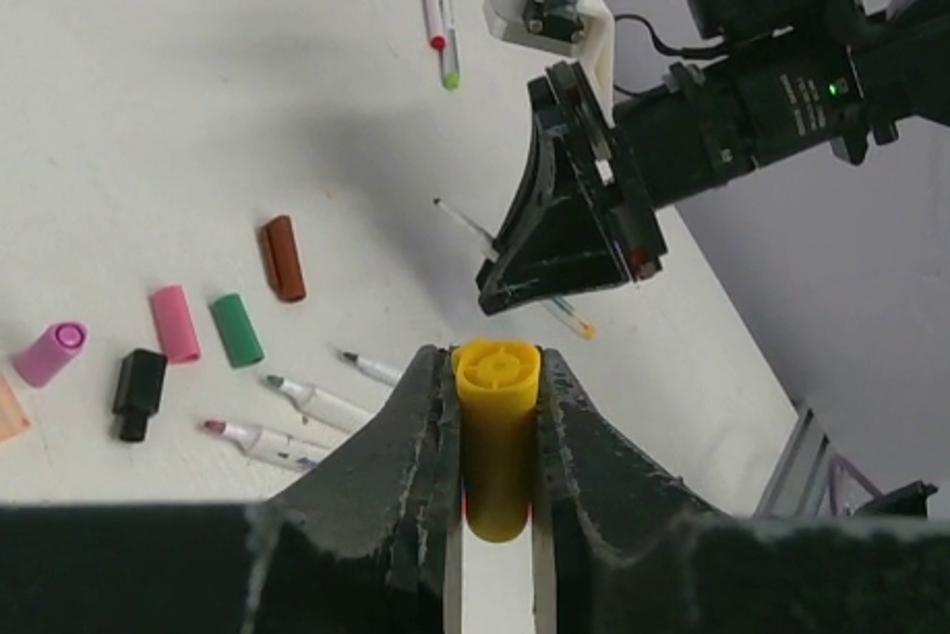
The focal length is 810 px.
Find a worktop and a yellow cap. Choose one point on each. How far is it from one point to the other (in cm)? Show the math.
Worktop: at (87, 11), depth: about 36.5 cm
Yellow cap: at (497, 456), depth: about 11.6 cm
Gap across the image: about 23.6 cm
Depth gap = 36.5 - 11.6 = 24.9 cm
Straight-line distance = sqrt(gap across the image^2 + depth gap^2) = sqrt(23.6^2 + 24.9^2) = 34.3 cm
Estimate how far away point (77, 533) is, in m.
0.033
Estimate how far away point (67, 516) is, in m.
0.034
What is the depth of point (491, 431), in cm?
11.3
